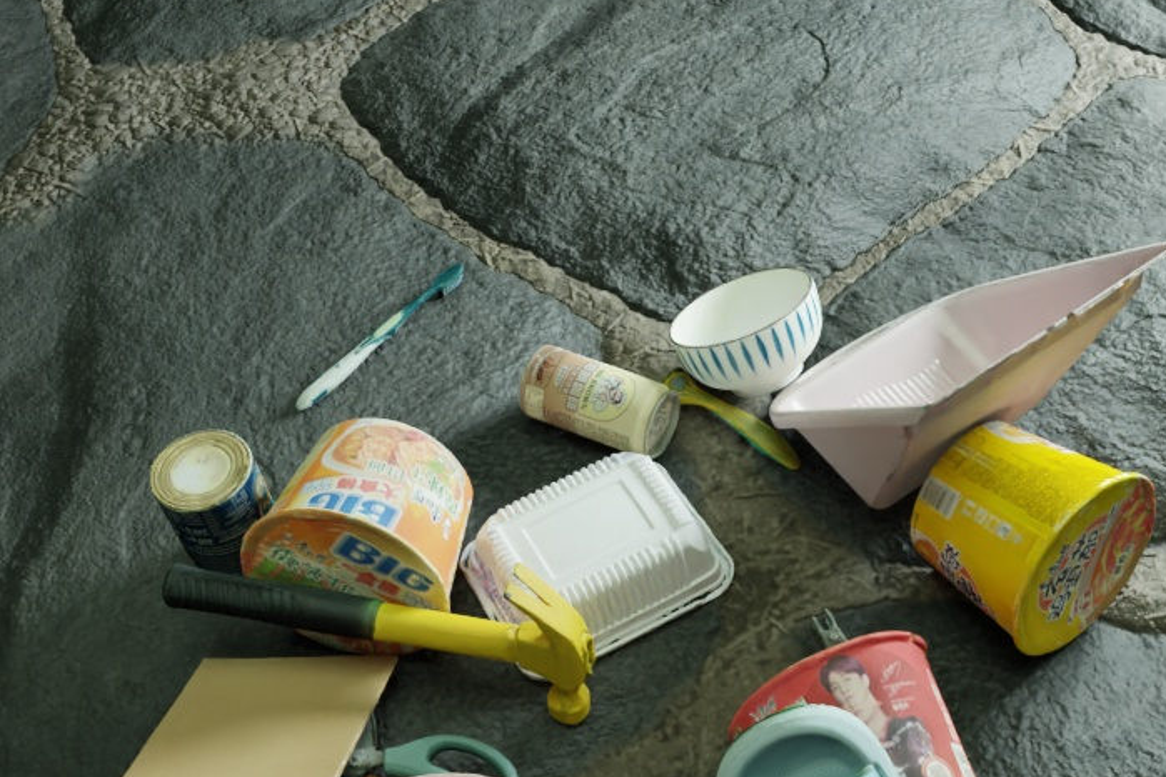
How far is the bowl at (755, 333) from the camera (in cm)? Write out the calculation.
Opposite edges: (669, 330), (822, 330)
Physical span ≈ 11.7 cm
Span in pixels = 822 - 669 = 153 px
Focal length ≈ 1530 px
Depth = focal length × physical span / span in pixels = 1530 × 11.7 / 153 = 117.0 cm
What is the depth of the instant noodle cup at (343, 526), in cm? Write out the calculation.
Opposite edges: (244, 534), (456, 573)
Physical span ≈ 15.2 cm
Span in pixels = √((456 - 244)² + (573 - 534)²) = 216 px
Depth = focal length × physical span / span in pixels = 1530 × 15.2 / 216 = 107.7 cm
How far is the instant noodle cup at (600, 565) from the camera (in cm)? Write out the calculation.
Opposite edges: (487, 616), (695, 508)
Physical span ≈ 16.8 cm
Span in pixels = √((695 - 487)² + (616 - 508)²) = 234 px
Depth = focal length × physical span / span in pixels = 1530 × 16.8 / 234 = 109.8 cm
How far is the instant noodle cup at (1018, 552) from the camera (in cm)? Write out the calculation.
Opposite edges: (951, 444), (1115, 600)
Physical span ≈ 15.2 cm
Span in pixels = √((1115 - 951)² + (600 - 444)²) = 226 px
Depth = focal length × physical span / span in pixels = 1530 × 15.2 / 226 = 102.9 cm
